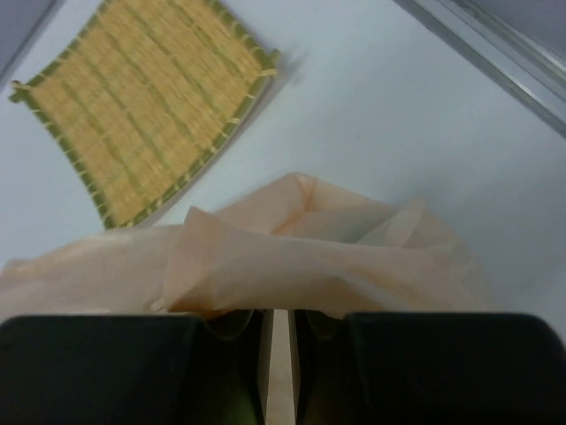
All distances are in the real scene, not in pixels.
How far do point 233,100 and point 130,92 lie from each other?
0.118 m

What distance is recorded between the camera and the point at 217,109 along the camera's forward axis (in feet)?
0.952

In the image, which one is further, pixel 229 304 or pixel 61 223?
pixel 61 223

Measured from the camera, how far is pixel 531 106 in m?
0.227

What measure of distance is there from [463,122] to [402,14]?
0.095 meters

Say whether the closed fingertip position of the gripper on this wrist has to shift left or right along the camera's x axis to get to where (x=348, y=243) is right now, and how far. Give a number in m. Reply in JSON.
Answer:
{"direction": "right", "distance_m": 0.048}

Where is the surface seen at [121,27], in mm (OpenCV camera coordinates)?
(-155, -179, 337)

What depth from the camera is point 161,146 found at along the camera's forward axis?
312mm

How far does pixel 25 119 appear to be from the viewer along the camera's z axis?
38.7 centimetres

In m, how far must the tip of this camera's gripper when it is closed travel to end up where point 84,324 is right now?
0.117

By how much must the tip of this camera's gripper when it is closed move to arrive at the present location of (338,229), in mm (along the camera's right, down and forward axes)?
(42, -8, 100)

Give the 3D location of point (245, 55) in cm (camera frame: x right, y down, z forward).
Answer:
(-2.8, -12.5, 27.9)

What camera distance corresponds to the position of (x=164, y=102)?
316 mm

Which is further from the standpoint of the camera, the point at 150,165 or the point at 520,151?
the point at 150,165

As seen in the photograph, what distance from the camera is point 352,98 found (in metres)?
0.264

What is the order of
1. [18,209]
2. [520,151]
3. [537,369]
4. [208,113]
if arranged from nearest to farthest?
[537,369]
[520,151]
[208,113]
[18,209]

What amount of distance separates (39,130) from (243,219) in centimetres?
27.9

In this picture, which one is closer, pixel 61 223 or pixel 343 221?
pixel 343 221

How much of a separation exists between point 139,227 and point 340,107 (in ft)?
0.658

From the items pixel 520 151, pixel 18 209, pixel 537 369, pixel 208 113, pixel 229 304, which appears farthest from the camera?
pixel 18 209

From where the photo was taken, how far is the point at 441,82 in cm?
24.5

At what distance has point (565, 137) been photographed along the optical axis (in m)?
0.219

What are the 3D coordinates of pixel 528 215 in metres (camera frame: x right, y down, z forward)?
(0.159, 0.003, 0.220)

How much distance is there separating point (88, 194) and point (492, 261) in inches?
13.91

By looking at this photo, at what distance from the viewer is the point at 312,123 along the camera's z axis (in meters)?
0.272

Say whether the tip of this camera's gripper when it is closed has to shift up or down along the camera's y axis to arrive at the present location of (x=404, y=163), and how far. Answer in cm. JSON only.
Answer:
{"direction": "up", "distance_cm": 5.5}

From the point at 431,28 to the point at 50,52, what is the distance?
38.7cm
